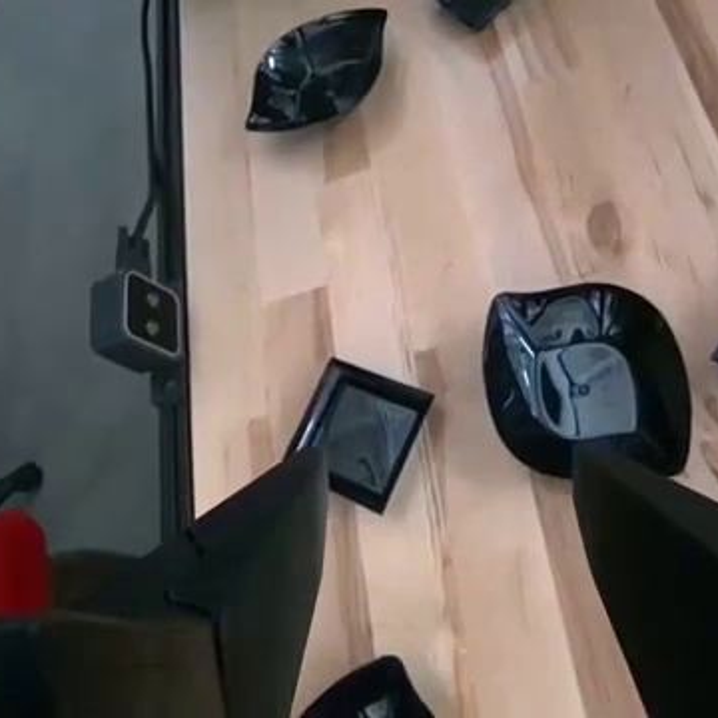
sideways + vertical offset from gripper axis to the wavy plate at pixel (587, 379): Right 2.8 in; down 2.1 in
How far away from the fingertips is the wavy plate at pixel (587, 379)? About 7.5 in
